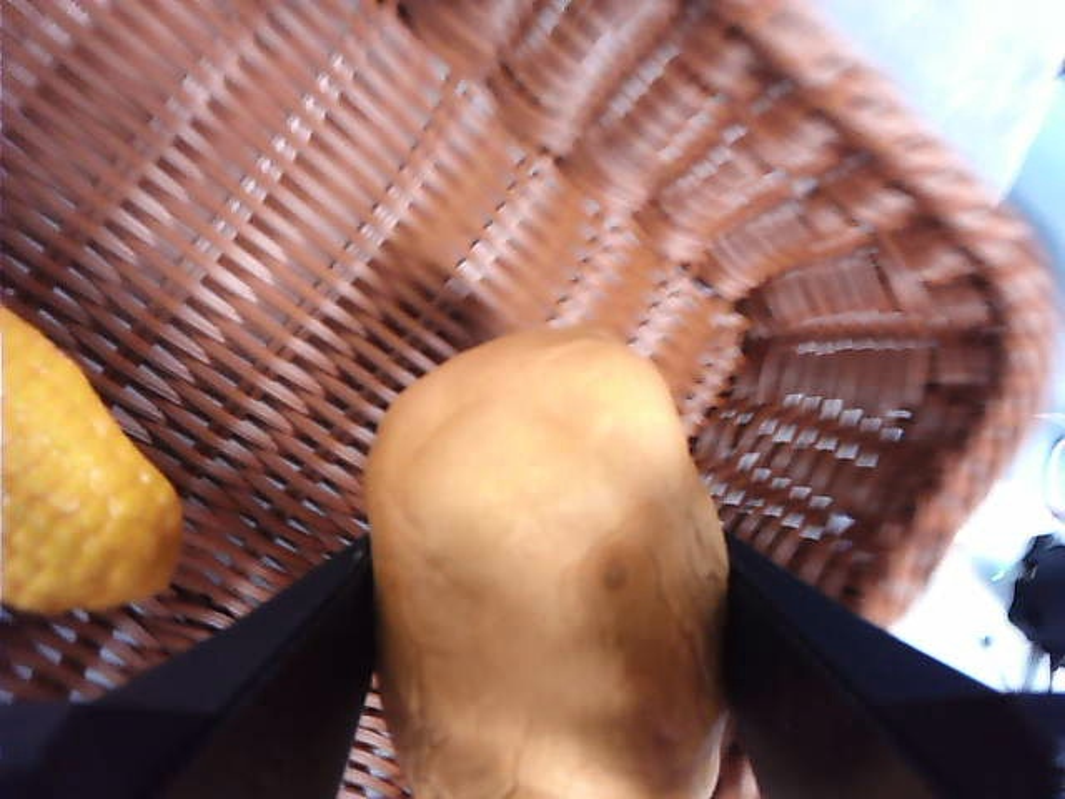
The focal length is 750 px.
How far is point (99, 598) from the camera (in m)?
0.155
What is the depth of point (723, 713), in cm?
12.4
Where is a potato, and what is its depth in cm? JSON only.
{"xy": [549, 568], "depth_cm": 10.9}
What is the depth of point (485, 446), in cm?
11.4
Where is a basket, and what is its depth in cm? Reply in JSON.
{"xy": [252, 250], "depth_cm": 19.0}
